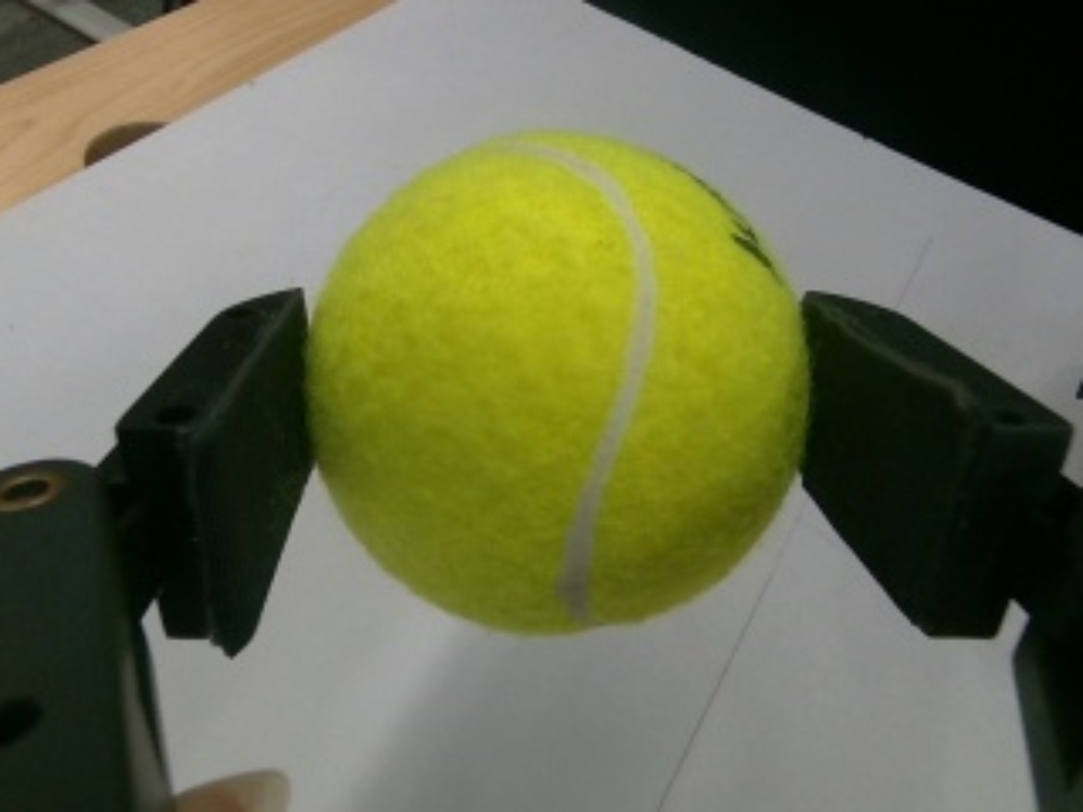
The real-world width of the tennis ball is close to 5.5 centimeters.
